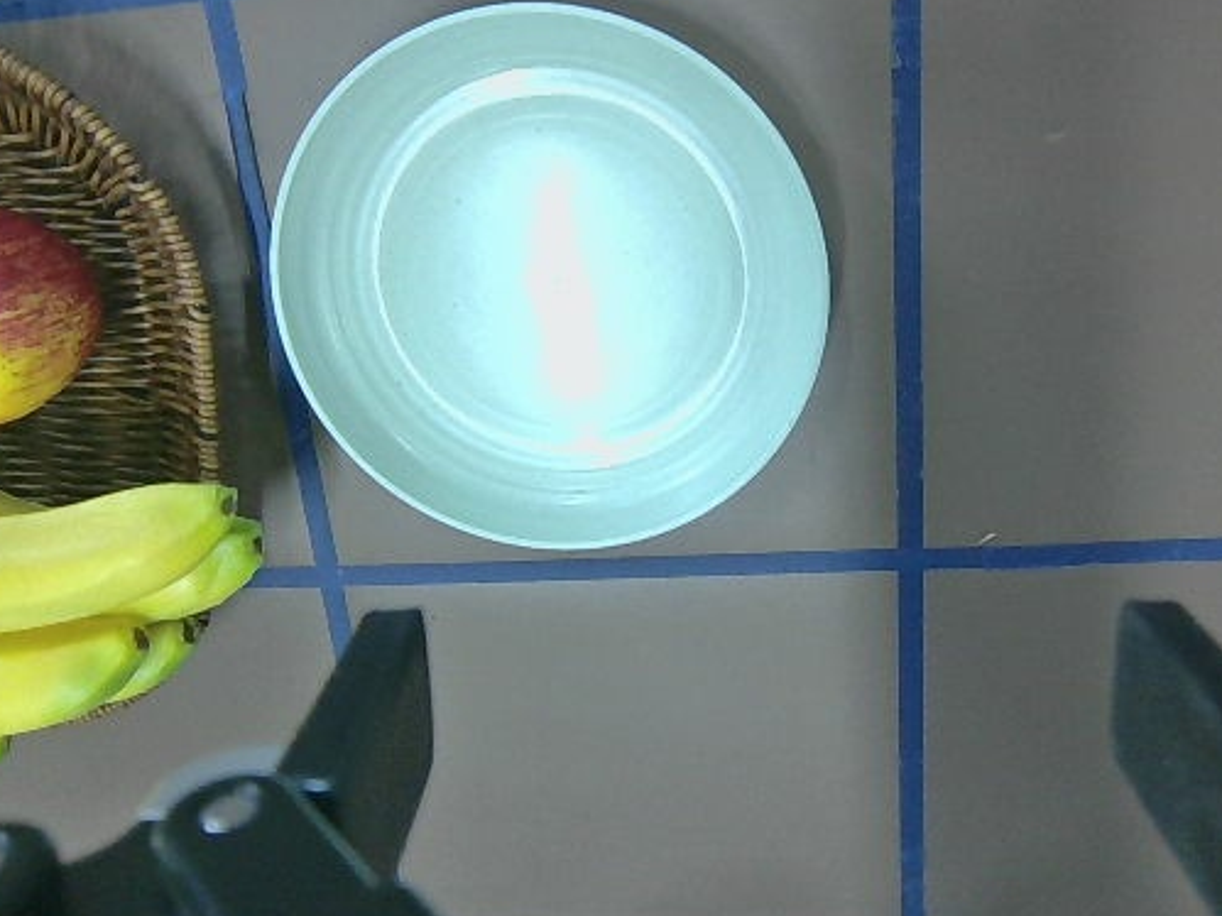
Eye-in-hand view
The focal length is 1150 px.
Grasp planning: width of the plate, in inches?
=> Approximately 7.6 inches
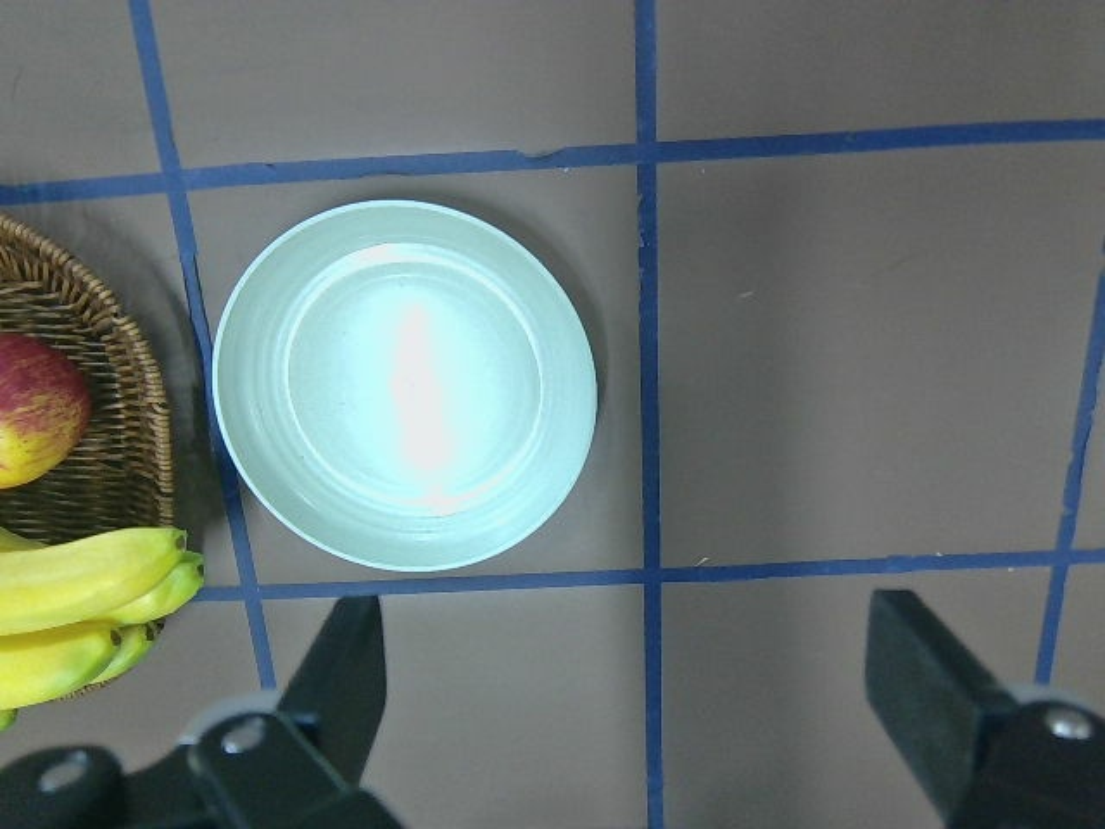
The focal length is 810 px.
Grasp planning: width of the mint-green plate, in inches?
=> Approximately 7.6 inches
